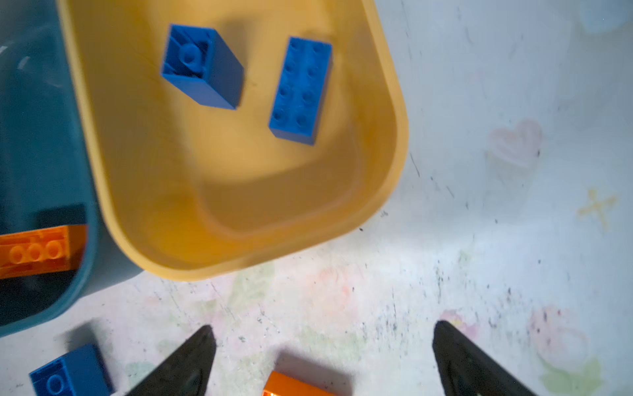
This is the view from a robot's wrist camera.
### Pushing the small blue brick @ x=203, y=68 from its left side in the image, would it travel toward the edge or the middle of the photo?
the middle

### Which side edge of the image is the small blue brick @ x=203, y=68 close to, right or left?
left

